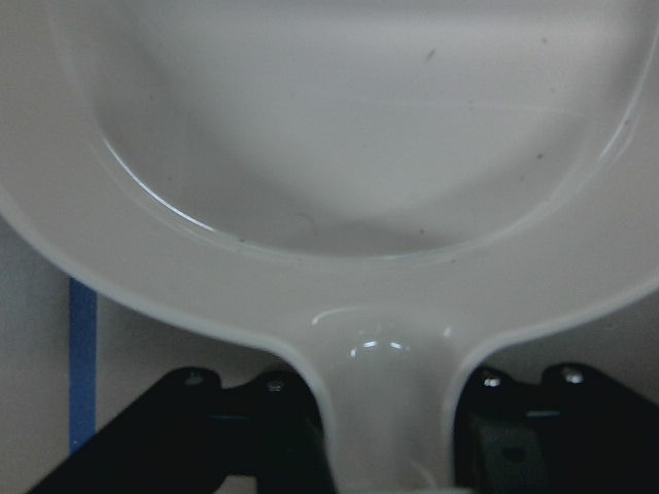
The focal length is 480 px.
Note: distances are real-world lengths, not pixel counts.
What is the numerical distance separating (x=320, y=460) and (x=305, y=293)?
0.06 m

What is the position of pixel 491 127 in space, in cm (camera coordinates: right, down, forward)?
(5.0, -3.8, 15.1)

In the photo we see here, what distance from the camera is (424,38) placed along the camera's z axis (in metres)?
0.15

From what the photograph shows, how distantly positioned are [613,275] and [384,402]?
78mm

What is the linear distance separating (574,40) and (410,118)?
56mm

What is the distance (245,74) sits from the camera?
149 millimetres

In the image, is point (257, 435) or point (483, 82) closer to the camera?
point (257, 435)

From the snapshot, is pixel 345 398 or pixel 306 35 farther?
pixel 306 35

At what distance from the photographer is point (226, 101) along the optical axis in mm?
150

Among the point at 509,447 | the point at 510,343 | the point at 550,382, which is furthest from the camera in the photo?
the point at 510,343

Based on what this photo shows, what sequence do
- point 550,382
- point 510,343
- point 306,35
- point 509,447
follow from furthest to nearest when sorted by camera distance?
point 306,35 → point 510,343 → point 550,382 → point 509,447

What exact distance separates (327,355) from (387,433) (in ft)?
0.07

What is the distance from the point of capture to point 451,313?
128mm

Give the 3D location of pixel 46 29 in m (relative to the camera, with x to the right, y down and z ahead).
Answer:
(-0.085, -0.064, 0.140)

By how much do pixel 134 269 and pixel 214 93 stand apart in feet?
0.20

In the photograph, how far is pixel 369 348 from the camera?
0.12 m

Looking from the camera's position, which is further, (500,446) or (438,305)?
(438,305)

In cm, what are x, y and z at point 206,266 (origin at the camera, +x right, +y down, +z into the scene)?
(-3.8, 0.6, 14.3)

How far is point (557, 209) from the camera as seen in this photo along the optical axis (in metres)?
0.15

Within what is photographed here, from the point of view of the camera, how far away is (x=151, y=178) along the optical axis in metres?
0.15

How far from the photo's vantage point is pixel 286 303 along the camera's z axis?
0.13m

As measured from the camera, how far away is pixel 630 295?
0.438 feet

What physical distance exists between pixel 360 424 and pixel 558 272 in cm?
7.6
